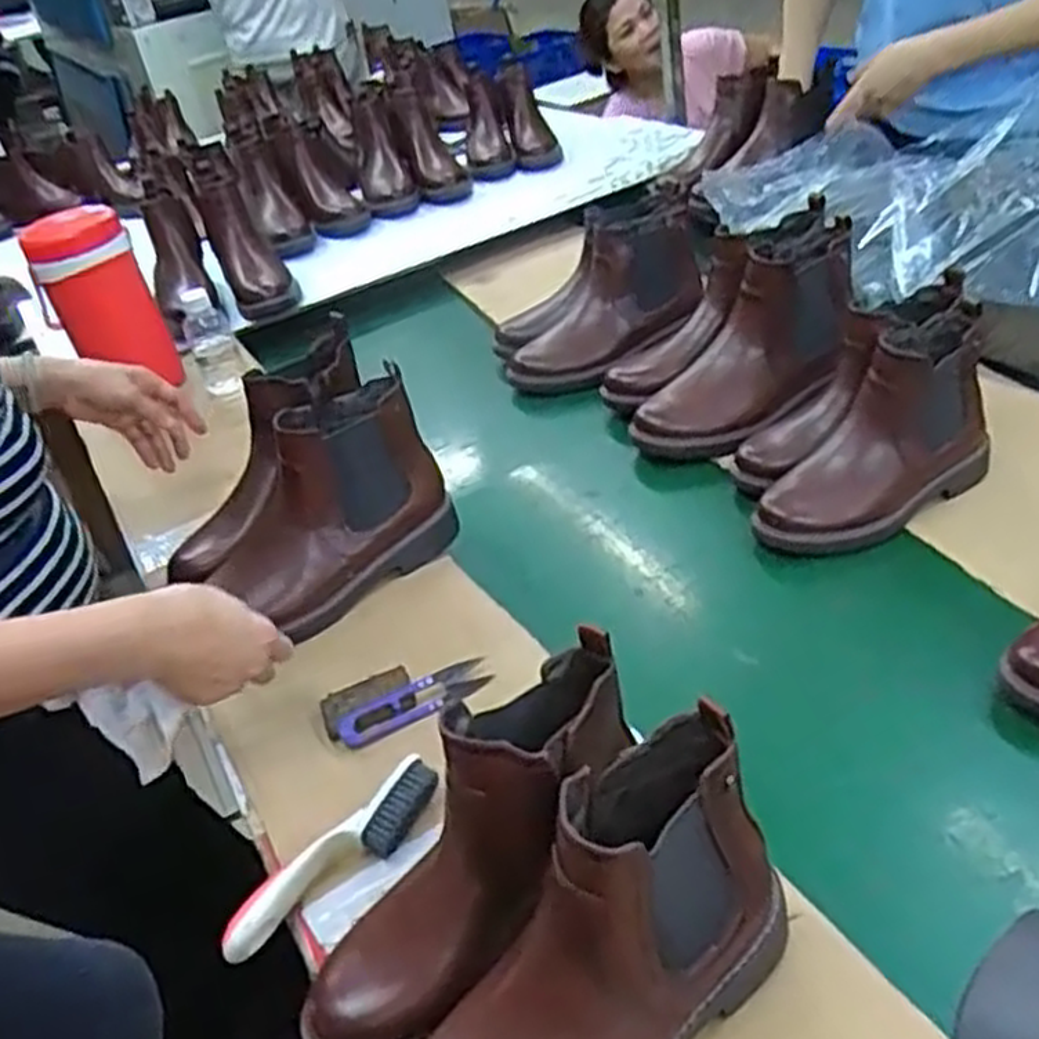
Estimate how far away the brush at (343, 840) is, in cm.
63.0
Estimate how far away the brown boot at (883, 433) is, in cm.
86.9
